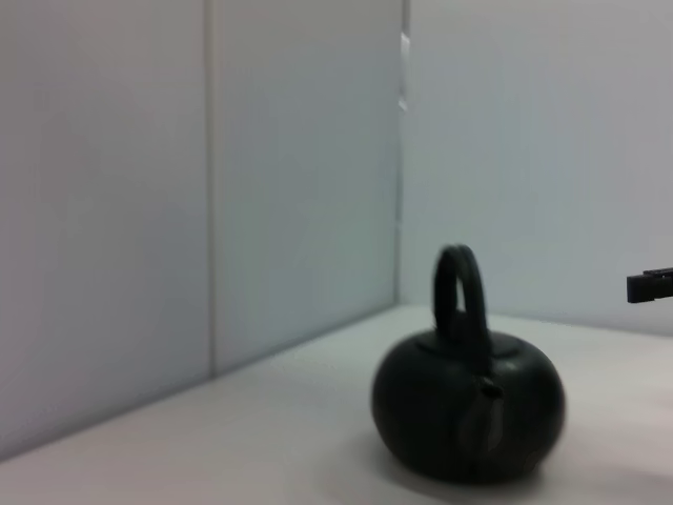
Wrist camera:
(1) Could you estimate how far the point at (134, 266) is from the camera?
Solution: 55 cm
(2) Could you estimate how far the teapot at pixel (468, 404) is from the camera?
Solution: 39 cm
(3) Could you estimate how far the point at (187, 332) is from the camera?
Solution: 61 cm
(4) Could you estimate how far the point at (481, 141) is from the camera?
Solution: 89 cm
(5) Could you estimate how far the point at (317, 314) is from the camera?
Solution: 78 cm
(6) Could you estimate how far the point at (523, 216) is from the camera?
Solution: 87 cm
